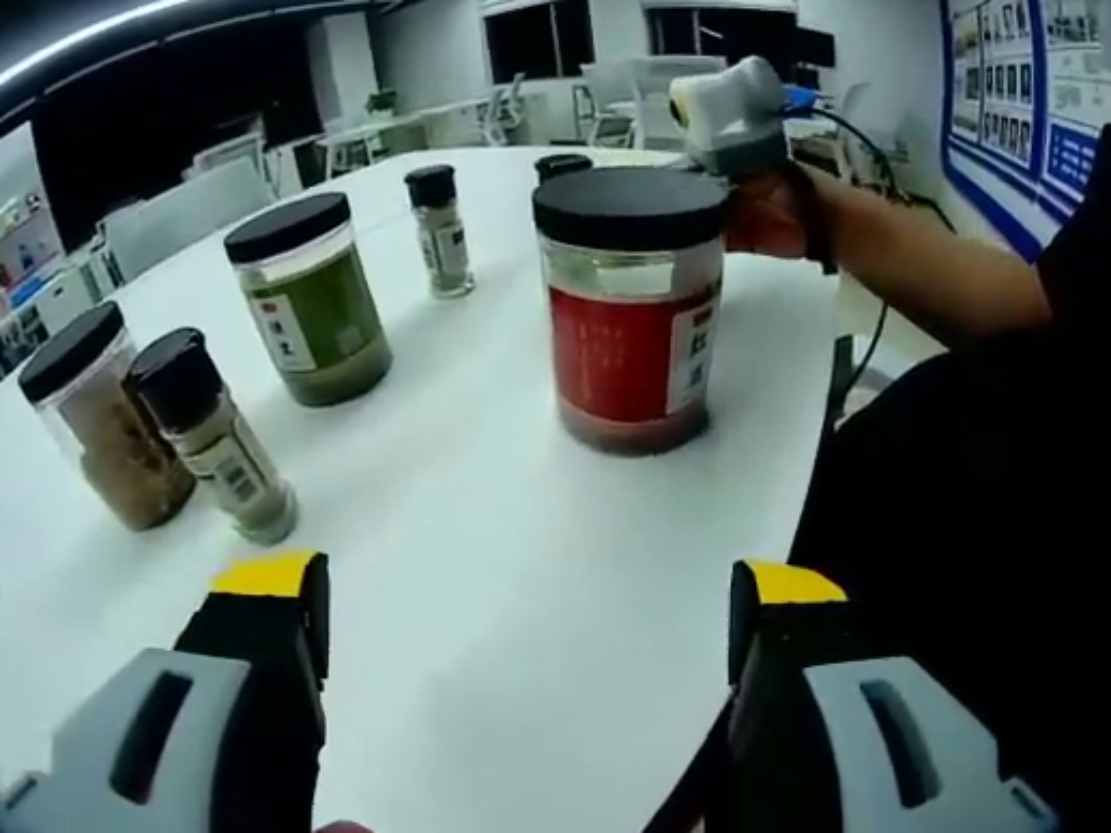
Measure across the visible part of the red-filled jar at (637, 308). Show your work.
Real size ≈ 7.1 cm
Opposite edges: (551, 311), (719, 307)
Size in pixels = sqrt((719 - 551)^2 + (311 - 307)^2) = 168 px
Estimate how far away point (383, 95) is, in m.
3.840
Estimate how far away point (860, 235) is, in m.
0.244
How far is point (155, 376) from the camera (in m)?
0.133
